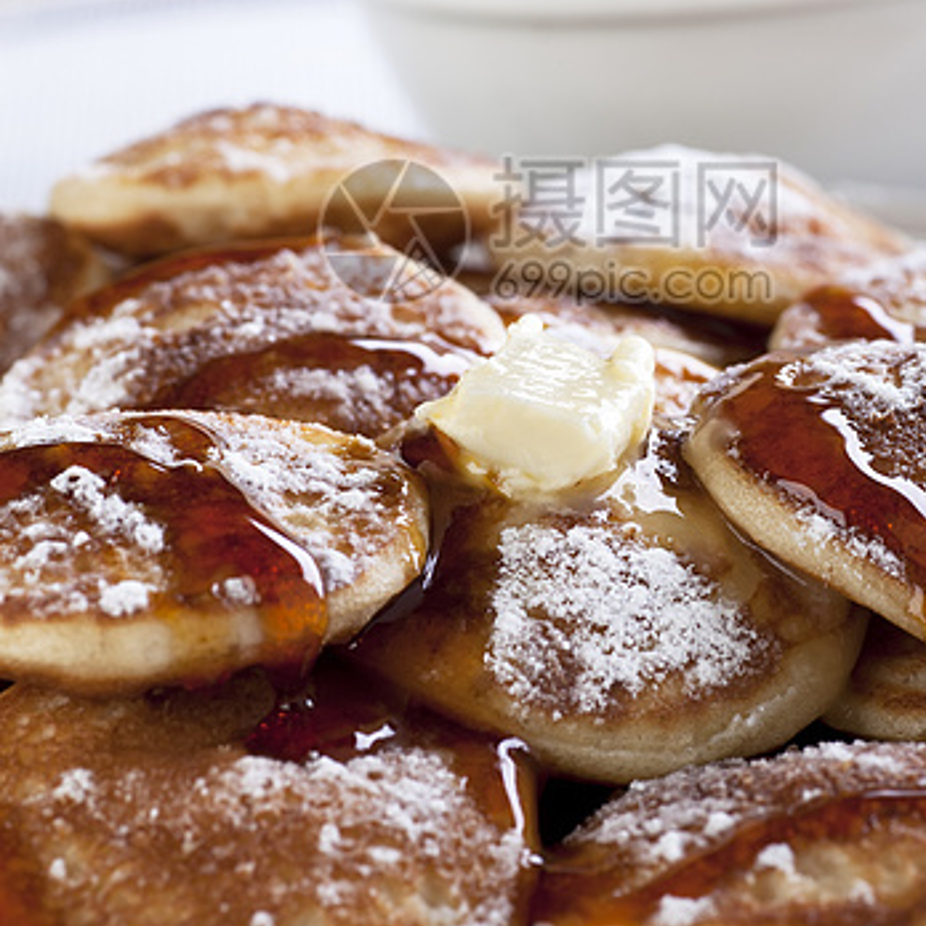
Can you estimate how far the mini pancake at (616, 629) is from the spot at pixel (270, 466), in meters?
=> 0.042
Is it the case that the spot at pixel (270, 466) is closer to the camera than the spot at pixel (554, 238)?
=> Yes.
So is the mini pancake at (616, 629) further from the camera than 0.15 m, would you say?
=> Yes.
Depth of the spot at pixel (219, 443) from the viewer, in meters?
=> 0.326
